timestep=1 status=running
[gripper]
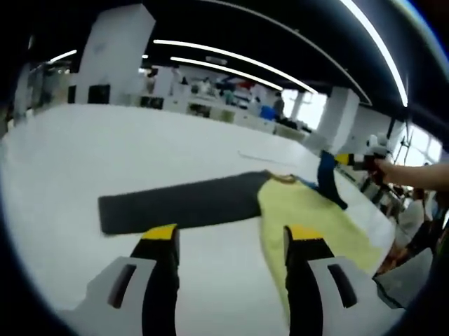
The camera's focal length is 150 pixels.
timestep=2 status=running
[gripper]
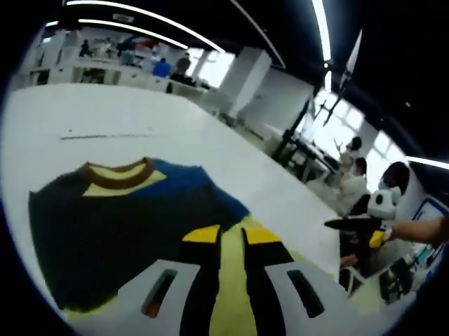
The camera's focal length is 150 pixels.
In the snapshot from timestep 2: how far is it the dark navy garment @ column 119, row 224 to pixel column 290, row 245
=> 285mm
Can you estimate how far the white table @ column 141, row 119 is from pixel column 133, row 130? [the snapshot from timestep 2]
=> 91mm
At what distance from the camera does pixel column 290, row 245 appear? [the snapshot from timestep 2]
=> 241mm
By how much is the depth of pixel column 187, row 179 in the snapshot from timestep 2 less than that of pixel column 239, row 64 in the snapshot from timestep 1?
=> 4602mm
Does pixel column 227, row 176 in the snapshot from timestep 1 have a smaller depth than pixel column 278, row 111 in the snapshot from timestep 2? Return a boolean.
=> true
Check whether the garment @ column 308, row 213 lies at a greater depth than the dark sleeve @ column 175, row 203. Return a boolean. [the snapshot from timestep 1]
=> true
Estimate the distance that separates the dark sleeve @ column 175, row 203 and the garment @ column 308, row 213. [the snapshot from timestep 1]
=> 320mm
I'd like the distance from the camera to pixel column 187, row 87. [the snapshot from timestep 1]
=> 2043mm
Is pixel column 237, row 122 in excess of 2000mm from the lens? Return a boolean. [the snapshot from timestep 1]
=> true
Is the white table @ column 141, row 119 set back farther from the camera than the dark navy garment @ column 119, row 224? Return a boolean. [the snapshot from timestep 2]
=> true
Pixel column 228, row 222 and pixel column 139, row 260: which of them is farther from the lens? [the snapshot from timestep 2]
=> pixel column 228, row 222
